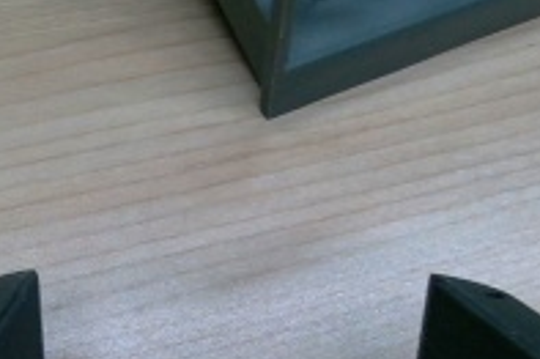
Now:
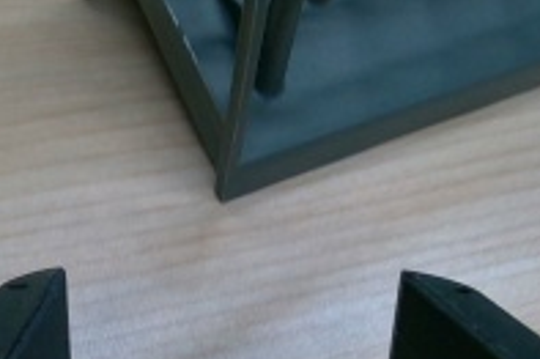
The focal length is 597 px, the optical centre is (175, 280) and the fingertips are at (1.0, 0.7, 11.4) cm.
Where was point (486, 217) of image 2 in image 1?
out of view
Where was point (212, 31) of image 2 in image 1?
out of view
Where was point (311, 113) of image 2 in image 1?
[363, 14]
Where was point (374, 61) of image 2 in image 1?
out of view
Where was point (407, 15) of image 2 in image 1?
out of view
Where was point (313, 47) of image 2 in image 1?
out of view
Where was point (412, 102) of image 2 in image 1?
out of view
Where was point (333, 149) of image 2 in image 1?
[389, 59]
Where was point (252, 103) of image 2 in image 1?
[298, 4]
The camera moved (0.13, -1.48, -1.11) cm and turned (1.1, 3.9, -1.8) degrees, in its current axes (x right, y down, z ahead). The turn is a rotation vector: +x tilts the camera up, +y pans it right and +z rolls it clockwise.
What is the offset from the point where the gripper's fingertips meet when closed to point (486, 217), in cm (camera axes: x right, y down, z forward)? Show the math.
Match in image 1: out of view, so can't triangulate
Depth by eye ≈ 15.7 cm
Right of the camera = (x − centre x) × depth / focal length = (486 − 175) × 15.7 / 597 = 8.2 cm
Down from the camera = (y − centre y) × depth / focal length = (217 − 280) × 15.7 / 597 = -1.7 cm
Offset = (right, down, depth) − fingertips = (8.2, -1.7, 15.7) − (1.0, 0.7, 11.4) = (7.2, -2.4, 4.3) cm
Between the fingers? no
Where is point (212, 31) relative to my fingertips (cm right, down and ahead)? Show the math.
Match in image 1: out of view, so can't triangulate
Depth by eye ≈ 14.4 cm
Right of the camera = (x − centre x) × depth / focal length = (212 − 175) × 14.4 / 597 = 0.9 cm
Down from the camera = (y − centre y) × depth / focal length = (31 − 280) × 14.4 / 597 = -6.0 cm
Offset = (right, down, depth) − fingertips = (0.9, -6.0, 14.4) − (1.0, 0.7, 11.4) = (-0.1, -6.7, 3.0) cm
Between the fingers? no
